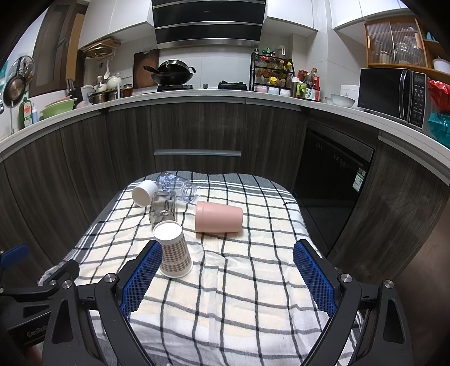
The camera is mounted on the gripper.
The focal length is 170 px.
To land on the pink cup, should the cloth at pixel x=244, y=305 move up or down on screen?
a. up
b. down
Answer:
a. up
If the robot picked up the cloth at pixel x=244, y=305 and set it down at the pink cup, would the object move farther from the camera or closer to the camera?
a. closer
b. farther
Answer:
b. farther
Is the pink cup broader than 0.09 m?
a. No
b. Yes
Answer:
a. No
